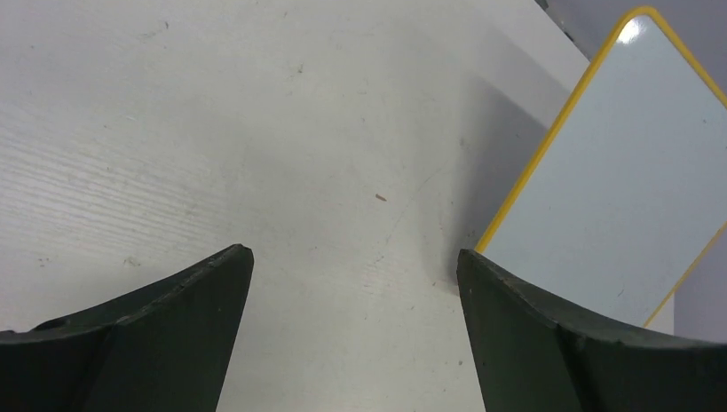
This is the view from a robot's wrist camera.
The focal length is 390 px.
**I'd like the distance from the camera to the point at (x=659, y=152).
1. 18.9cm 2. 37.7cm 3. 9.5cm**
2.

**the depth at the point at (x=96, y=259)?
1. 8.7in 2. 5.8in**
1.

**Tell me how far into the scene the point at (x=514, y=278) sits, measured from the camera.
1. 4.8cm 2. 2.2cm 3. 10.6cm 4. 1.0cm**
3.

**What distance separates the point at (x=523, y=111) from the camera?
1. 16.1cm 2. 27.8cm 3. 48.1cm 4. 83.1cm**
3.

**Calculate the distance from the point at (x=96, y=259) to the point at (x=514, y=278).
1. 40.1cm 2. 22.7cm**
2.

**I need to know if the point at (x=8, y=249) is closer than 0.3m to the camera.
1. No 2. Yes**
2.

